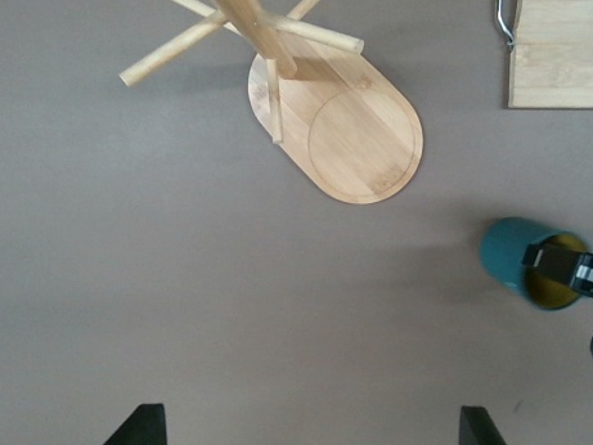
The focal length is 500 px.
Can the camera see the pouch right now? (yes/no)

no

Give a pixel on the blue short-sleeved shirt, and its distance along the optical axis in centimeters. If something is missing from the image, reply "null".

null

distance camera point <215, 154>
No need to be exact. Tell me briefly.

That's 59 centimeters.

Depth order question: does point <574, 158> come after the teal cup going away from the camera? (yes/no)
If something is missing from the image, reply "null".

yes

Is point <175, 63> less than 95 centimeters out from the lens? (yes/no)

yes

